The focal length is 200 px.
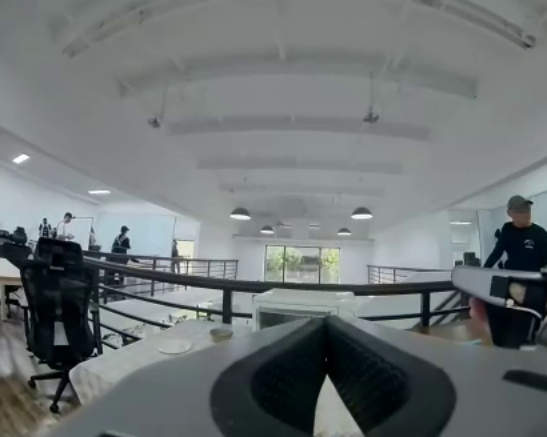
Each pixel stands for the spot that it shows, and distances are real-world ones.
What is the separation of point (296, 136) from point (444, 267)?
417.6cm

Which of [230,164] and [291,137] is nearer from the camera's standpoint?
[291,137]

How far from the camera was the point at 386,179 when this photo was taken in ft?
16.031

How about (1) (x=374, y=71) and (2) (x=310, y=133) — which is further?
(2) (x=310, y=133)

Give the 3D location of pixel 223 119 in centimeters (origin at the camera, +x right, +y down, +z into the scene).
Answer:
(-102.3, -190.9, 375.1)

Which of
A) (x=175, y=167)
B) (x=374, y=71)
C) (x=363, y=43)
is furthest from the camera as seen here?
(x=175, y=167)

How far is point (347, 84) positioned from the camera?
251.6cm

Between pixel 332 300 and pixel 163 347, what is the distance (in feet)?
2.580

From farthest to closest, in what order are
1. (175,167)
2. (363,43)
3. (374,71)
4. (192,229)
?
(192,229)
(175,167)
(374,71)
(363,43)

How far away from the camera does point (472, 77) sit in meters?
1.591

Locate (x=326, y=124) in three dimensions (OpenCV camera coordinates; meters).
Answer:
(0.943, -1.796, 3.515)

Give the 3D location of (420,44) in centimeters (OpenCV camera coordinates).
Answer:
(163.9, -214.2, 153.6)

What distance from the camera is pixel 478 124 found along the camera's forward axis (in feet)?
6.270

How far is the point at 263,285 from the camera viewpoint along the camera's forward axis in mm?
1359

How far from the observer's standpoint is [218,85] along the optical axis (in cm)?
290.9

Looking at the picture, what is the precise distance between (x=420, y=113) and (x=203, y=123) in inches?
163.10

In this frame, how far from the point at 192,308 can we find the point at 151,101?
365.4 centimetres

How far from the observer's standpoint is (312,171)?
5.095m

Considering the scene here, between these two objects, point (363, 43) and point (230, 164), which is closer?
point (363, 43)

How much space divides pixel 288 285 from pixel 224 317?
511 mm

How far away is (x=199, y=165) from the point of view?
5318mm

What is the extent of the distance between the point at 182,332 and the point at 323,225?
688.0 centimetres

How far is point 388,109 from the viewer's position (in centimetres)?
278.4
